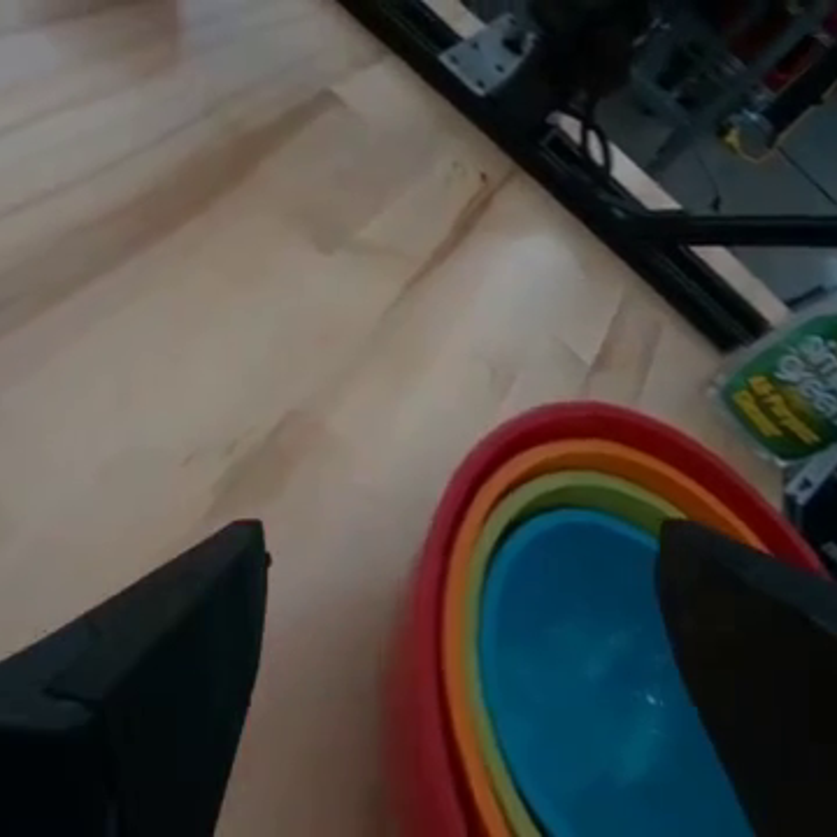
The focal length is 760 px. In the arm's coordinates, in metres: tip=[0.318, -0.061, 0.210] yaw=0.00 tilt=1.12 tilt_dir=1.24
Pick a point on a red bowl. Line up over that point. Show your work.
Red bowl: at (433, 803)
Going straight down, the gripper lands at: (78, 816)
Error right in the picture: about 0.070 m
Error up in the picture: about -0.007 m
Picture right, in the arm's axes = (cos(yaw), sin(yaw)) = (cos(0.00), sin(0.00)) = (1.000, 0.000)
Picture up, in the arm's axes = (-sin(yaw), cos(yaw)) = (0.000, 1.000)
Move = error right * picture right + error up * picture up = 0.070 * (1.000, 0.000) + (-0.007) * (0.000, 1.000) = (0.070, -0.007) m
Goal = tip + move = (0.318, -0.061) + (0.070, -0.007) = (0.388, -0.068) m
Distance to move = sqrt(0.070^2 + (-0.007)^2) = 0.070 m
Lined up already (within 0.02 m)? 0.070 >= 0.02, so no
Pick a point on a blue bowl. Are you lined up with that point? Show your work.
Blue bowl: at (603, 742)
Going straight down, the gripper lands at: (78, 816)
Error right in the picture: about 0.194 m
Error up in the picture: about 0.040 m
Picture right, in the arm's axes = (cos(yaw), sin(yaw)) = (cos(0.00), sin(0.00)) = (1.000, 0.000)
Picture up, in the arm's axes = (-sin(yaw), cos(yaw)) = (0.000, 1.000)
Move = error right * picture right + error up * picture up = 0.194 * (1.000, 0.000) + 0.040 * (0.000, 1.000) = (0.194, 0.040) m
Goal = tip + move = (0.318, -0.061) + (0.194, 0.040) = (0.512, -0.021) m
Distance to move = sqrt(0.194^2 + 0.040^2) = 0.198 m
Lined up (within 0.02 m)? 0.198 >= 0.02, so no
